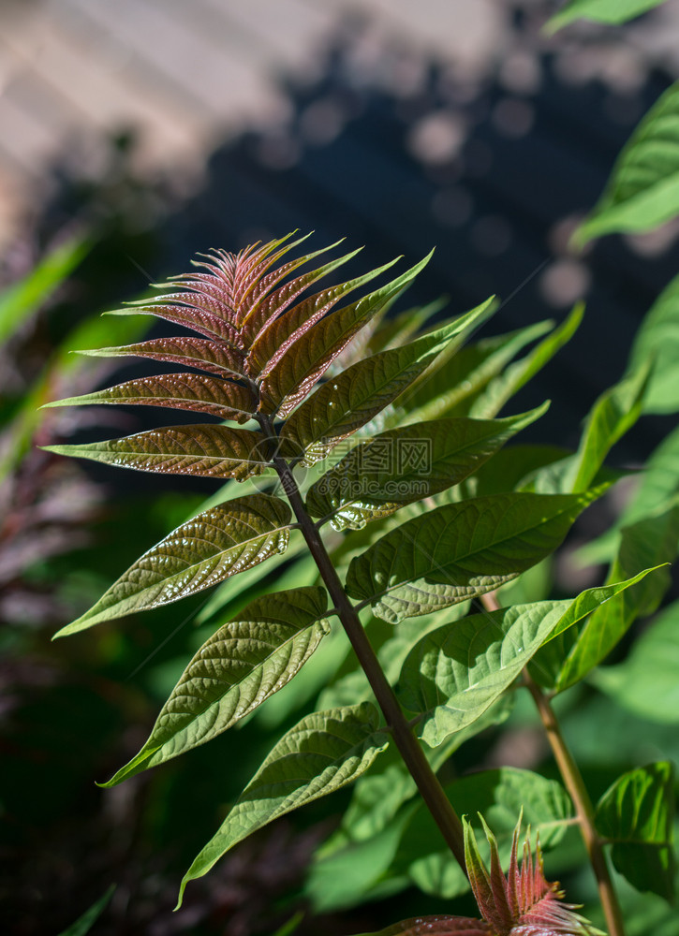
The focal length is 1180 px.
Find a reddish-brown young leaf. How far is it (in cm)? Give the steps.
Pixel: (180, 451)
Edge pixels: (45, 447), (260, 453)
Size in pixels = √((260 − 45)² + (453 − 447)²) = 215 px
Actual size ≈ 8.5 cm
Depth = focal length × actual size ÷ size in pixels = 1180 × 8.5 ÷ 215 = 46.7 cm
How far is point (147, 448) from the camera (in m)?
0.46
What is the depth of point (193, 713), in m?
0.46
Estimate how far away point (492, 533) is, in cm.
48.0
